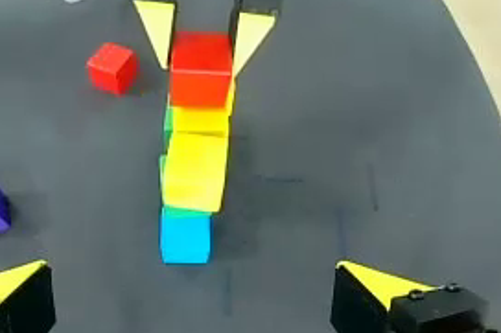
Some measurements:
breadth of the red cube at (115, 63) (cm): 4.2
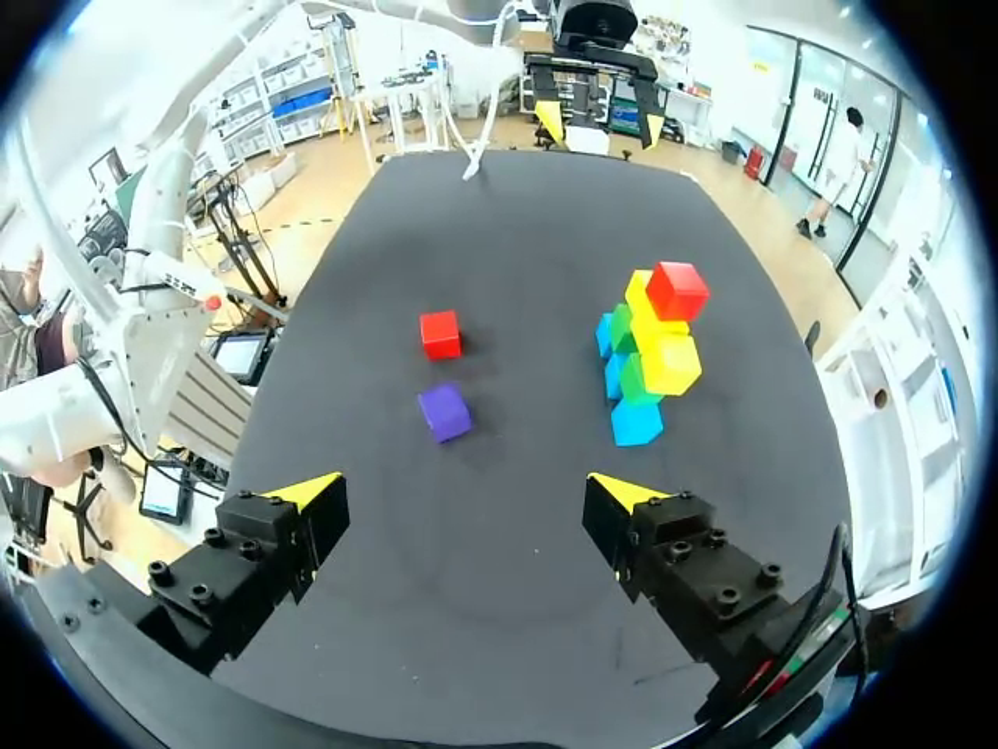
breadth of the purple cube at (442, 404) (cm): 2.9
